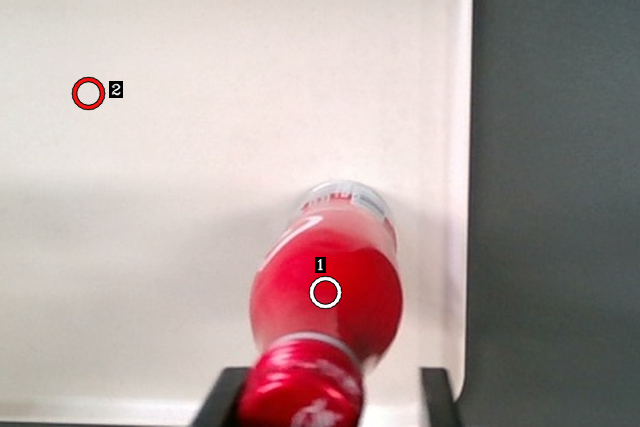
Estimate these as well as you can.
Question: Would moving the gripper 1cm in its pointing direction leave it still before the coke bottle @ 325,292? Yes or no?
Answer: yes

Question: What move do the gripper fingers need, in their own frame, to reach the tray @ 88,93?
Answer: 13.1cm to the left, 8.1cm up, 16.5cm forward

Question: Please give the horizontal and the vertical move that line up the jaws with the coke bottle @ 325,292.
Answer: 0.2cm to the left, 2.2cm up

